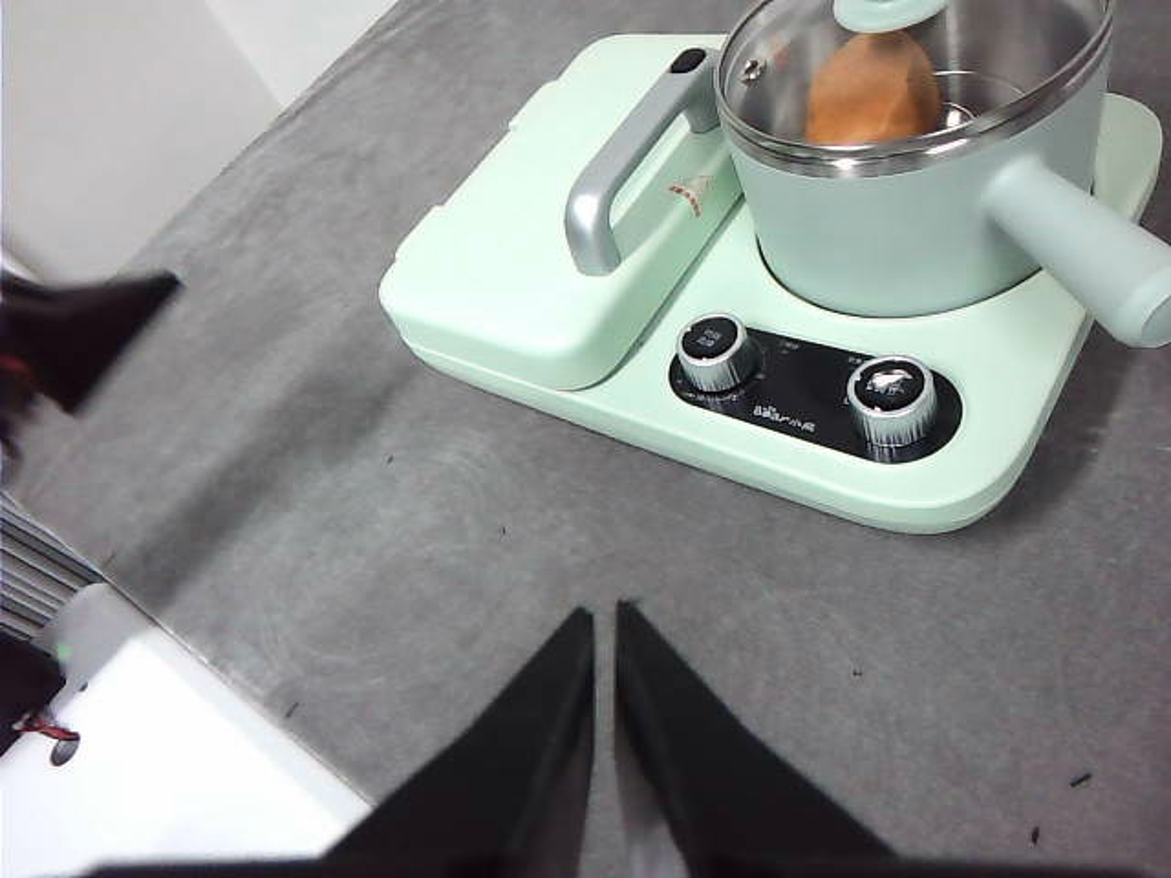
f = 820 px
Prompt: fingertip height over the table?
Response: 24.0 cm

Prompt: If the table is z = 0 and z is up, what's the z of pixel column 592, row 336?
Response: 8.0 cm

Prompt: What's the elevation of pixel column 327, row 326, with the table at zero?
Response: 0.0 cm

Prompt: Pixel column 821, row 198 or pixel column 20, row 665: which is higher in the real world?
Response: Pixel column 821, row 198

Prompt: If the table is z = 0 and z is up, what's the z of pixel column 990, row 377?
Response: 5.5 cm

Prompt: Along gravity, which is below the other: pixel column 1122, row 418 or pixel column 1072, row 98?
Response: Pixel column 1122, row 418

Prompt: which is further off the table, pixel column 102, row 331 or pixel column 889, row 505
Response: Pixel column 102, row 331

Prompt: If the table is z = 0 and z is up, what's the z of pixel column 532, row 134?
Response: 8.7 cm

